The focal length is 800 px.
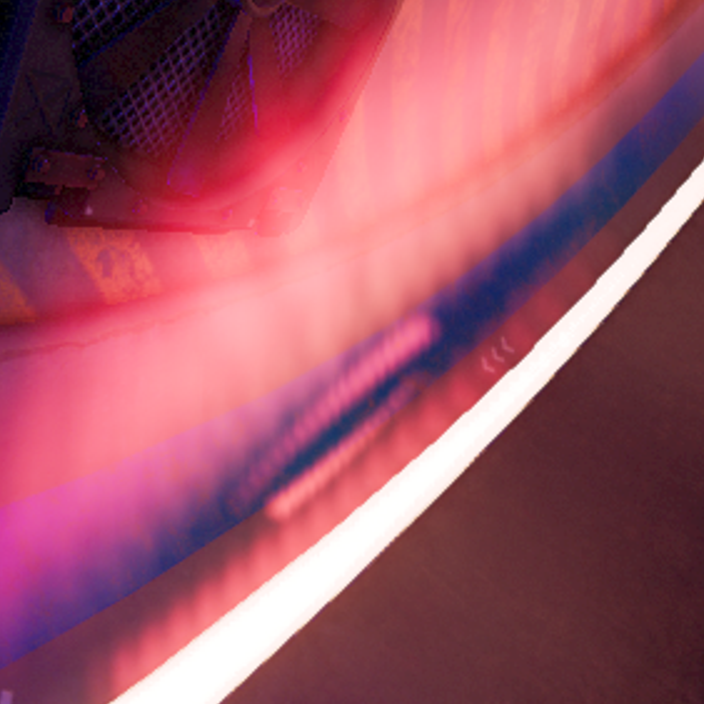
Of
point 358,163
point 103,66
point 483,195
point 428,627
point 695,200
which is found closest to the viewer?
point 103,66

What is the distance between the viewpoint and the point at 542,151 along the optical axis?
19.8m

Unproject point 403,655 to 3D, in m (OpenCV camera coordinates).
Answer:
(0.74, 4.41, 11.11)

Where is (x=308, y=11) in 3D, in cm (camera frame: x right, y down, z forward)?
(-49, -371, 929)

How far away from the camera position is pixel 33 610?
8247 mm

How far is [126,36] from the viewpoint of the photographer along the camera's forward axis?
7596 mm

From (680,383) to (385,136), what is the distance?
33.0 feet

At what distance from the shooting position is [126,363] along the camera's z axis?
9601mm

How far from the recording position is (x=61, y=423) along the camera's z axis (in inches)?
347

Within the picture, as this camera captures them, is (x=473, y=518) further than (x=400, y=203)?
No

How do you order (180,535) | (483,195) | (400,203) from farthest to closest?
1. (483,195)
2. (400,203)
3. (180,535)

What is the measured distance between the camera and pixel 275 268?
12643 millimetres

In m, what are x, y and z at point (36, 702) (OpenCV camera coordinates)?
(-3.19, 3.57, 7.70)

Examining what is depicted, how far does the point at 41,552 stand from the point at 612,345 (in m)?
15.3

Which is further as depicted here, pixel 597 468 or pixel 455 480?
pixel 597 468

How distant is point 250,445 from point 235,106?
4.82 meters

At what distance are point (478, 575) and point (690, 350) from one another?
1055cm

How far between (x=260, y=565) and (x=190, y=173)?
17.6ft

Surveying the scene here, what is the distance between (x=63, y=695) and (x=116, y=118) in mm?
5974

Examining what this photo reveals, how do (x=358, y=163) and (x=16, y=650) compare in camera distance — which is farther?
(x=358, y=163)

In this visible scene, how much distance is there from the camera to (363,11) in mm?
10214

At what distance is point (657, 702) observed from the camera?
12.1 m

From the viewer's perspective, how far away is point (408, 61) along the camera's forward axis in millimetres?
13977
